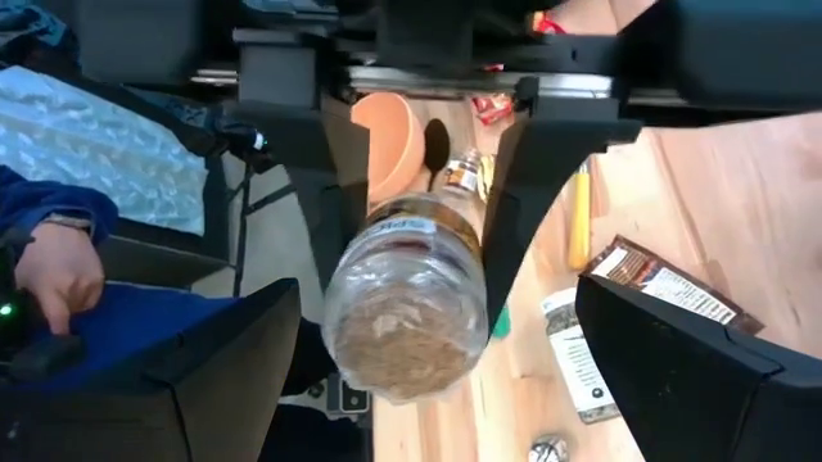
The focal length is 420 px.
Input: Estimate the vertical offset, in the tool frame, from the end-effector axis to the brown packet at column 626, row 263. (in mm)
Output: Move 99 millimetres down.
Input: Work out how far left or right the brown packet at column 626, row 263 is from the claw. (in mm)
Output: Maybe 175 millimetres to the right.
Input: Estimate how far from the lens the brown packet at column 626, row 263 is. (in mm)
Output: Looks like 357 millimetres.
